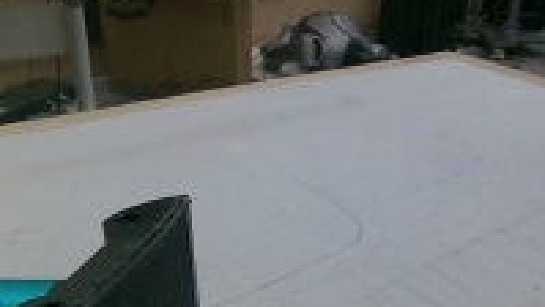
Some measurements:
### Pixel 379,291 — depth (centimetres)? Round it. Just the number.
25

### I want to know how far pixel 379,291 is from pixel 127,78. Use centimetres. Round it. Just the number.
236

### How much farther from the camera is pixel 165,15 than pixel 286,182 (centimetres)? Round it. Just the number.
200

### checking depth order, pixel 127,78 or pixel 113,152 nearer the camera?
pixel 113,152

